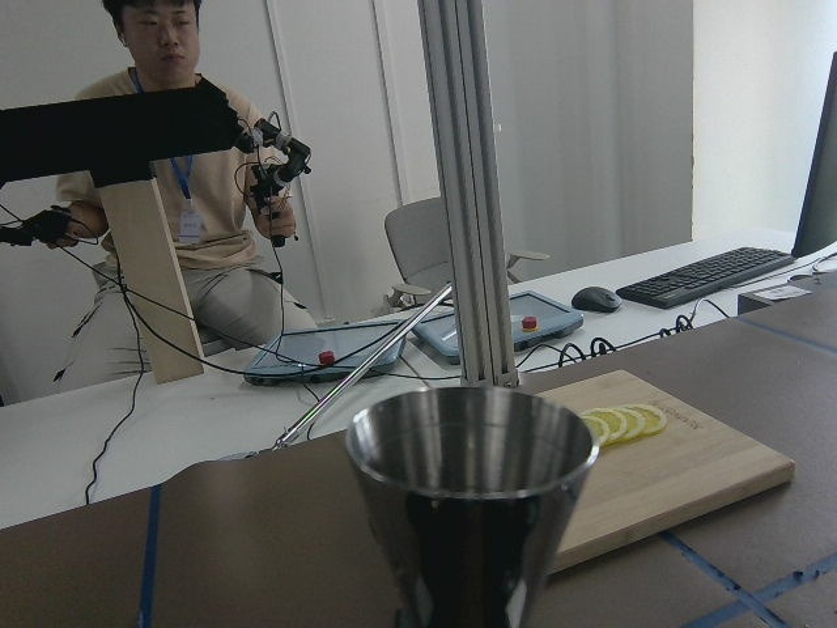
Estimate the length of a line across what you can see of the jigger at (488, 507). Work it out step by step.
Real size ~ 7.3 cm
Opposite edges: (366, 507), (573, 507)
Apparent size = 573 - 366 = 207 px
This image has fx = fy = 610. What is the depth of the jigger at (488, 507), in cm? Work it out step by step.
Distance from the camera = focal length * real size / apparent size = 610 * 7.3 / 207 = 21.5 cm
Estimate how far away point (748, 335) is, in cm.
81.5
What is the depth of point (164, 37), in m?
1.370
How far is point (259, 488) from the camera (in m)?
0.623
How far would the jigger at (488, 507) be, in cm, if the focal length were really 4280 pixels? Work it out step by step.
Distance from the camera = focal length * real size / apparent size = 4280 * 7.3 / 207 = 150.9 cm
